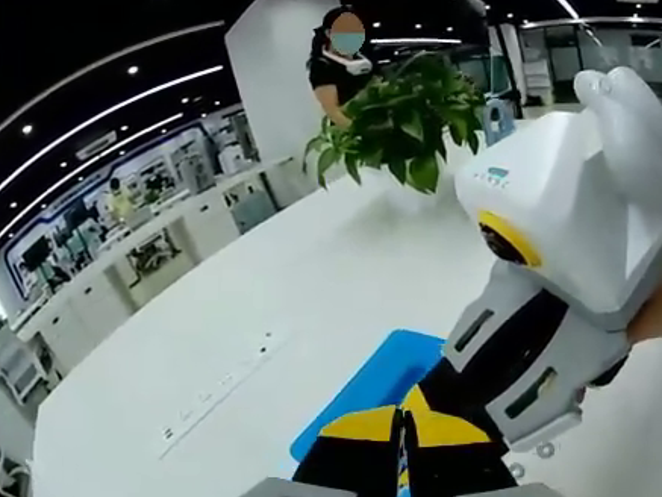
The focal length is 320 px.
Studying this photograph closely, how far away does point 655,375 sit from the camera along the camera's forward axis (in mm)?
164

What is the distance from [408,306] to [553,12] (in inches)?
242.24

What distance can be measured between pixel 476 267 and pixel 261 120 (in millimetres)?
3400

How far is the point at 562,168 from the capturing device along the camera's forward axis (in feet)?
0.235

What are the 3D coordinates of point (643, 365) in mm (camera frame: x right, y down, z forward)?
(290, 119, 181)

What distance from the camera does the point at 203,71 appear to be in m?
4.031

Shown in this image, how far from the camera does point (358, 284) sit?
523 millimetres

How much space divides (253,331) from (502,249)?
475 millimetres

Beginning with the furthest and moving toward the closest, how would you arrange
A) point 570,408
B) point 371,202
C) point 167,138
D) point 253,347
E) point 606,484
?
point 167,138, point 371,202, point 253,347, point 606,484, point 570,408

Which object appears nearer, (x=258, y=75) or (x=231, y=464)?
(x=231, y=464)

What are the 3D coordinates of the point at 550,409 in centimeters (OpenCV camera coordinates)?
(8.2, 6.5, 9.2)

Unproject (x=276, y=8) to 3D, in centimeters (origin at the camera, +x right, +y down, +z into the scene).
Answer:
(-67.7, -227.5, 243.6)

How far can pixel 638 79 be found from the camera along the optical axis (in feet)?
0.168

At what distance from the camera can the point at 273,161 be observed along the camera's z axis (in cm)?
298.7

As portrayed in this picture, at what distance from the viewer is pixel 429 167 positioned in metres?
0.573

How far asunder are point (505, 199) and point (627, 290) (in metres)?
0.051

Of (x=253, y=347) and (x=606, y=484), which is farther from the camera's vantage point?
(x=253, y=347)

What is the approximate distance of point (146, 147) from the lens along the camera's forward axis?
14.916 ft

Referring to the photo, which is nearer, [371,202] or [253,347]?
[253,347]

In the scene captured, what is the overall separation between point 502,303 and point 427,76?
591 millimetres

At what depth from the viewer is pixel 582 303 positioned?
0.274 feet

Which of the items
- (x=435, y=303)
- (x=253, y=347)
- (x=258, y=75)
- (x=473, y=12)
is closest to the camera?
(x=435, y=303)

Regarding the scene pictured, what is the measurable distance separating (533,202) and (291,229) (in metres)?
0.831
